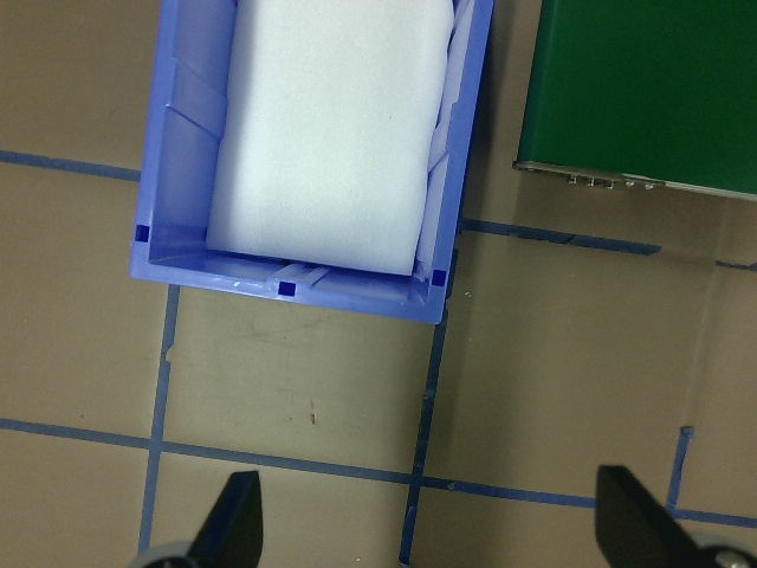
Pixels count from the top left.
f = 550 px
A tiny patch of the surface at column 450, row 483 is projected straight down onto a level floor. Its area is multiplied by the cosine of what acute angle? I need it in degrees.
0

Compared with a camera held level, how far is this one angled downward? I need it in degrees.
85

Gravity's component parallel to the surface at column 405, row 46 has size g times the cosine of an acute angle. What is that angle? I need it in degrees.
89

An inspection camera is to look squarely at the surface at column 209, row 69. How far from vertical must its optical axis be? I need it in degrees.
88

